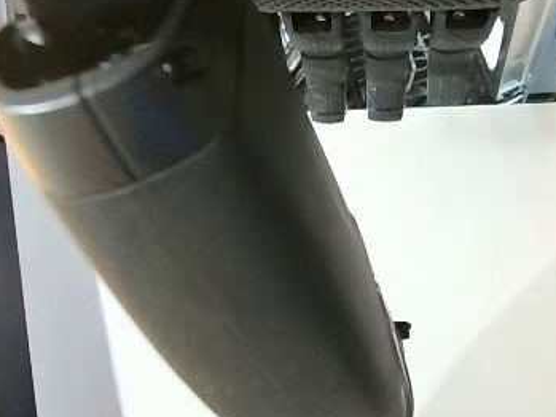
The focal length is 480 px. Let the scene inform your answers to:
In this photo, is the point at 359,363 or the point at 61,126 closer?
the point at 61,126

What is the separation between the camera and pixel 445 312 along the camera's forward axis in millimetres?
473

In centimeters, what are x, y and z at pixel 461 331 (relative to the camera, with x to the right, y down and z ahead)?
(18.4, 12.4, 47.2)

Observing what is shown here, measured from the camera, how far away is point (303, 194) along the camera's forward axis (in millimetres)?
65

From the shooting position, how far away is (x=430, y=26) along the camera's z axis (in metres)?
0.131

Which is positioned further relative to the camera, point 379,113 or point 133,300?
point 379,113

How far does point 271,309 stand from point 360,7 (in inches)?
2.42

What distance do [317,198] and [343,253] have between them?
11mm

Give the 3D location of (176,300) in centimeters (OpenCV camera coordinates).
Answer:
(-1.3, 1.1, 6.4)

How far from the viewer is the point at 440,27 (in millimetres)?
122

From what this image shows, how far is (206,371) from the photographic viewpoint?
7.2cm

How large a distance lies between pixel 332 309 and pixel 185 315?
0.068 feet

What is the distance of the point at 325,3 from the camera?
92 millimetres

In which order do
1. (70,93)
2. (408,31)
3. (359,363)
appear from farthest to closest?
(408,31) > (359,363) > (70,93)

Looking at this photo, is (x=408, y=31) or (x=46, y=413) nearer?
(x=408, y=31)

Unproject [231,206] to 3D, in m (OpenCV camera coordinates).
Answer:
(-0.005, 0.000, 0.058)

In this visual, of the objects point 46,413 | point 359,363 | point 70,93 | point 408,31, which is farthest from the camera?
point 46,413

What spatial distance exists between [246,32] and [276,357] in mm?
44

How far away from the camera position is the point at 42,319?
32.1cm

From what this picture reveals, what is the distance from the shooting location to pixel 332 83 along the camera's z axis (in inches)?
6.31

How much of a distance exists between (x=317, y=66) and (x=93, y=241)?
106mm

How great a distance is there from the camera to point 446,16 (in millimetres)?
115

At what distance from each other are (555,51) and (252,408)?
0.618 m
